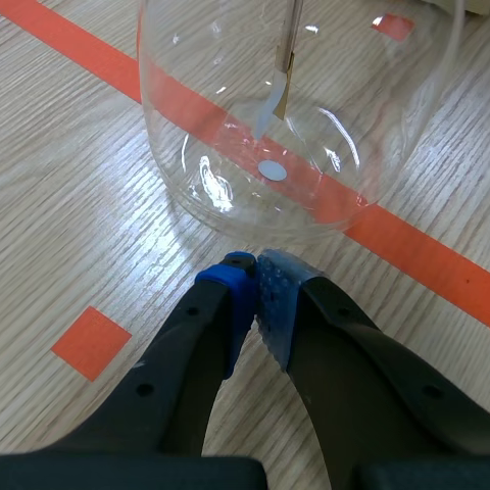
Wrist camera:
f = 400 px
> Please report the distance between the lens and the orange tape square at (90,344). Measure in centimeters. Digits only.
13.9
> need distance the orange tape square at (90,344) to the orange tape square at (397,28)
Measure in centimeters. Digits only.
21.5
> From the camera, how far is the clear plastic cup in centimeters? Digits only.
19.3
